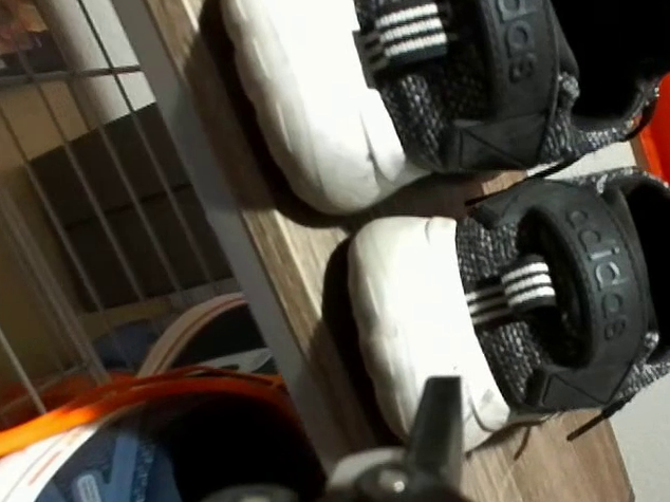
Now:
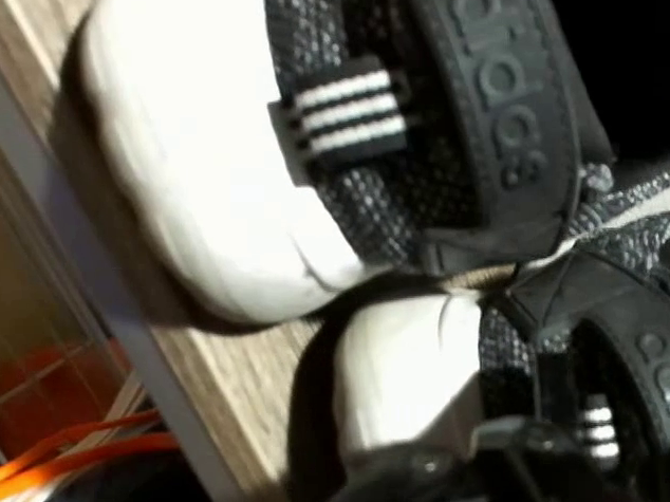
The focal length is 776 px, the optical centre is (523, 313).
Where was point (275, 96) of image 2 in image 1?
[357, 27]
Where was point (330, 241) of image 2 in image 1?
[387, 132]
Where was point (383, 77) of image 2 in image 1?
[433, 7]
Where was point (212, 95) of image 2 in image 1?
[317, 23]
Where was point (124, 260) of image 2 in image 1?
[229, 159]
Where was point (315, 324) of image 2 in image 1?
[353, 235]
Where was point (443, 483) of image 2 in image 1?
on the gripper
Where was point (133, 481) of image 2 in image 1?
[173, 413]
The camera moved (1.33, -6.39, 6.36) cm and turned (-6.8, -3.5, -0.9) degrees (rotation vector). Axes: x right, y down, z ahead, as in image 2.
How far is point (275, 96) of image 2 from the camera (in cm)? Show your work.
Same point in image 1: (357, 27)
Lens distortion: small
Without the rotation = (357, 27) rotated by (6.8, 3.5, 0.9) degrees = (404, -81)
Disparity in y = -81 - 96 = -177 px
Pixels from centre = -81 - 313 = -394 px
Depth = (focal length * move down - pixels from centre * move ahead) / disparity = (776 * (-6.39) - (-394) * 6.36) / (-177) = (-4958.64 - (-2505.84)) / (-177) = -2452.8 / (-177) = 13.9 cm
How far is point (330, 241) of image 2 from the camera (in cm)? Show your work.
Same point in image 1: (387, 132)
Lens distortion: small
Without the rotation = (387, 132) rotated by (6.8, 3.5, 0.9) degrees = (435, 32)
Disparity in y = 32 - 241 = -209 px
Pixels from centre = 32 - 313 = -281 px
Depth = (focal length * move down - pixels from centre * move ahead) / disparity = (776 * (-6.39) - (-281) * 6.36) / (-209) = (-4958.64 - (-1787.16)) / (-209) = -3171.48 / (-209) = 15.2 cm
